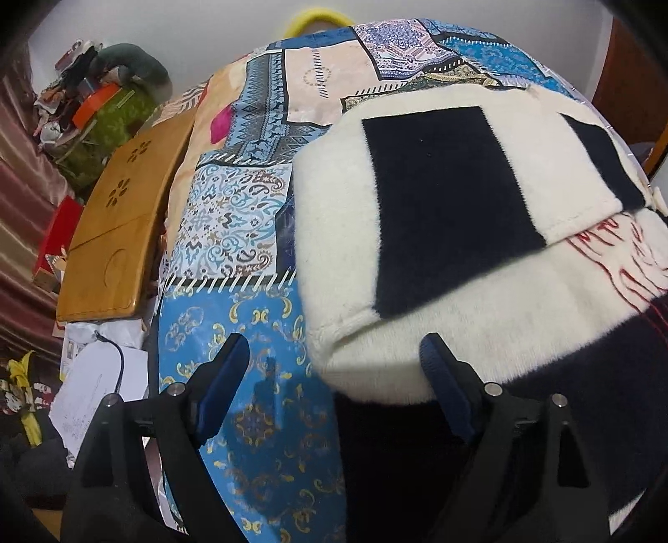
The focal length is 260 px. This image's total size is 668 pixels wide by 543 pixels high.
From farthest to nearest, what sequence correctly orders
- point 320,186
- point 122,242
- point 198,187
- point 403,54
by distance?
point 403,54, point 122,242, point 198,187, point 320,186

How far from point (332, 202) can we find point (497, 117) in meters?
0.161

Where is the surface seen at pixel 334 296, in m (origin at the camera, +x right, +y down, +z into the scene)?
(0.000, 0.012, 0.117)

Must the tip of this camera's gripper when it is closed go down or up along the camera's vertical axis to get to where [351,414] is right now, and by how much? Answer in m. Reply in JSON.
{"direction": "down", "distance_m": 0.037}

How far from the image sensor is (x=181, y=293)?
0.183 meters

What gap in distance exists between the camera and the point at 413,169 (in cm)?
15.0

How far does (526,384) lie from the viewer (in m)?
0.076

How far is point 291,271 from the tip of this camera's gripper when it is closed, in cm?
7.2

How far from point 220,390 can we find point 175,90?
1652 mm

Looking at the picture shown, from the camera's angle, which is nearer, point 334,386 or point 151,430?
point 151,430

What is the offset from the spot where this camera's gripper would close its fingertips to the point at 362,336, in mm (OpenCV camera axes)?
(13, -4, -16)

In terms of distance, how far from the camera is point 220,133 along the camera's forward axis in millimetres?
330

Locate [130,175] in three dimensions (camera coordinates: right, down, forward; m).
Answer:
(-0.437, -0.200, 0.392)

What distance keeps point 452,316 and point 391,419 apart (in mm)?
56

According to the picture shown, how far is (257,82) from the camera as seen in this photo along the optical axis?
36.4cm

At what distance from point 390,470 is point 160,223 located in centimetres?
43.1

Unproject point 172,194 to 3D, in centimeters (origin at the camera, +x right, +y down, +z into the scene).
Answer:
(-23.0, -10.5, 29.9)

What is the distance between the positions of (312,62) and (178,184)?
0.344 m

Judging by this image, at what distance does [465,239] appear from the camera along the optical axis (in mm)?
128

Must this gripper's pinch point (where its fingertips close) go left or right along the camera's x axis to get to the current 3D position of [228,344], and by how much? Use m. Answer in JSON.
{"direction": "left", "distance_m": 0.044}

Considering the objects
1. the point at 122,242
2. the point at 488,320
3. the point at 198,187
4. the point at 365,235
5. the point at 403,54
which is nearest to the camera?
the point at 488,320

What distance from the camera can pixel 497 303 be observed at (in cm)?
10.6

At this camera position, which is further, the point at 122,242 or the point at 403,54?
the point at 403,54

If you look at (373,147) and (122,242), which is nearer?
(373,147)

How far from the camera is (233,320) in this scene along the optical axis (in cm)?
17.9

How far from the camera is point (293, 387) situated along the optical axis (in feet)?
0.464

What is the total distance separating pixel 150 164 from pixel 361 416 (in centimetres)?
55.9
